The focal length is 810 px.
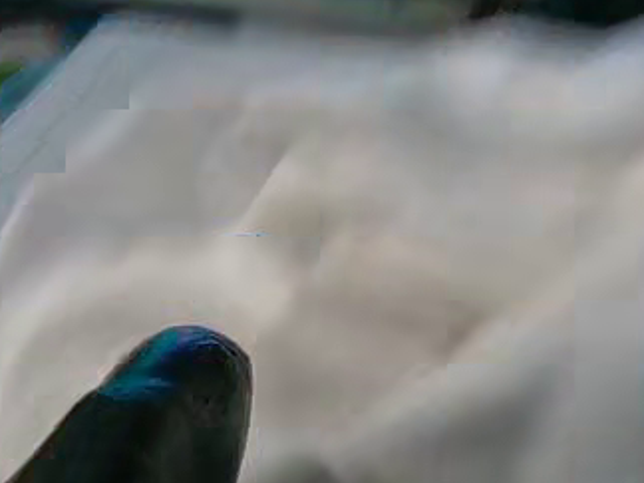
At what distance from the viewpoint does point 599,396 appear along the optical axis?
0.10 m

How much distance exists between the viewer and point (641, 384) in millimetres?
96

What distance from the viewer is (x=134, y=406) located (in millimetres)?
78

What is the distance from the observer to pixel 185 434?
81mm

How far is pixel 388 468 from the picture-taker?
4.23 inches

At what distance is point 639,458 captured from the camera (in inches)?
3.74

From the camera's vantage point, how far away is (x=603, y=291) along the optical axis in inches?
4.24

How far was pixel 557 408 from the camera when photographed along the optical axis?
3.93 inches

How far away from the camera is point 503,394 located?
0.10 m

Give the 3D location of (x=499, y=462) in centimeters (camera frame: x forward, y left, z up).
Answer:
(10.3, -2.4, -2.9)

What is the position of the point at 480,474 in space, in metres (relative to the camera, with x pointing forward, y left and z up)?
(0.104, -0.021, -0.031)

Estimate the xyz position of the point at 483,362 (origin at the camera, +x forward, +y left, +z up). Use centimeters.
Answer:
(10.5, -2.2, -1.6)
